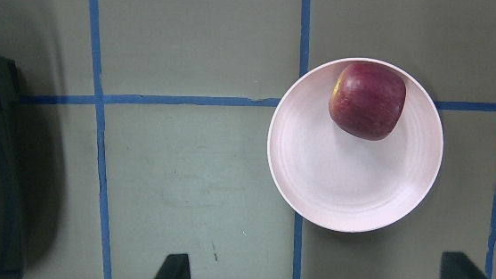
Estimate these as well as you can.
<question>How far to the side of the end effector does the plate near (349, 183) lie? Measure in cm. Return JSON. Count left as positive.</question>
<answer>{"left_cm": -5.9}</answer>
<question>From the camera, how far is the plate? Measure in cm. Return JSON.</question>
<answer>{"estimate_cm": 49.6}</answer>
